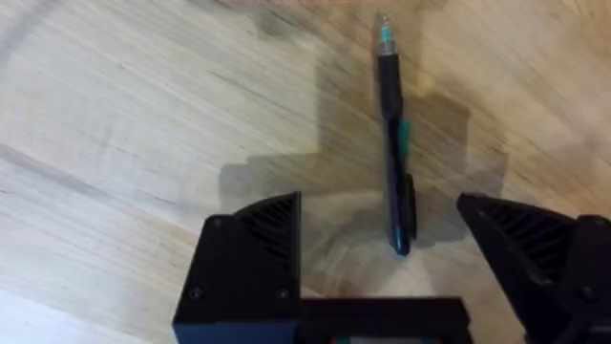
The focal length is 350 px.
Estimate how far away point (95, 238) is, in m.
0.208
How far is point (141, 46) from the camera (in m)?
0.175
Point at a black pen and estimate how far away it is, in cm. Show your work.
Position in the image: (399, 182)
Opposite edges: (387, 18), (404, 255)
Apparent span = sqrt((404 - 387)^2 + (255 - 18)^2) = 238 px
Actual span: about 14.4 cm
Depth = focal length * actual span / apparent span = 350 * 14.4 / 238 = 21.2 cm
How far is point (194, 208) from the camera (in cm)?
20.9
